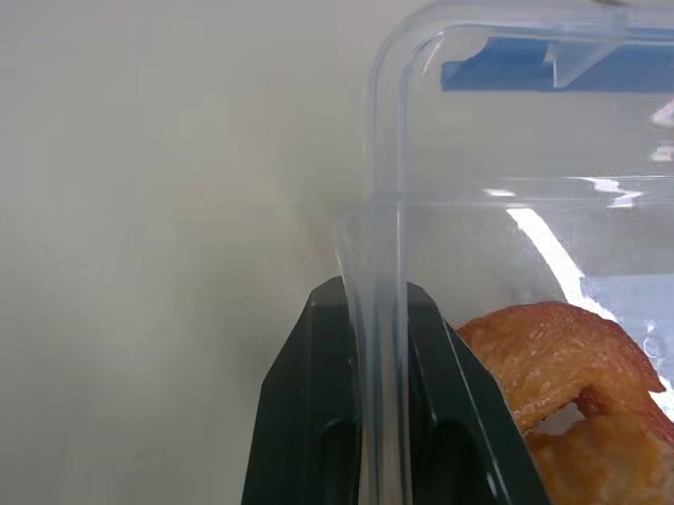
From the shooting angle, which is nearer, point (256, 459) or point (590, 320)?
point (256, 459)

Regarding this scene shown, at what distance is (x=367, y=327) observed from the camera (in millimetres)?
78

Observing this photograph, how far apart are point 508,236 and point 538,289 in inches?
0.73

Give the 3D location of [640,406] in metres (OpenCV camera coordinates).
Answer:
(0.071, 0.036, 0.095)

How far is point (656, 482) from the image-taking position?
84 millimetres

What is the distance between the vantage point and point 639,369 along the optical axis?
0.100m

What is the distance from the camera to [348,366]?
63 mm

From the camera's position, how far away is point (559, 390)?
0.096m

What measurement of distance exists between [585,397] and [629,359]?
15mm

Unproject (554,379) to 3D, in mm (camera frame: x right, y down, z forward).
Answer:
(51, 29, 96)

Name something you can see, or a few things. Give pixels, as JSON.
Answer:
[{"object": "clear rim wall", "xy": [379, 317]}]

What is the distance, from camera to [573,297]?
0.411 ft

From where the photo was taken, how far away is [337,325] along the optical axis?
0.070m

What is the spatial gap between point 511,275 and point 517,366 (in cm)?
3.7

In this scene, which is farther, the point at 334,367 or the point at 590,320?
the point at 590,320

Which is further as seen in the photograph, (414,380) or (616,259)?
(616,259)

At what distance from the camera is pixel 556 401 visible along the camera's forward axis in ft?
0.315

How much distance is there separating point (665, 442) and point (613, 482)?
16 mm
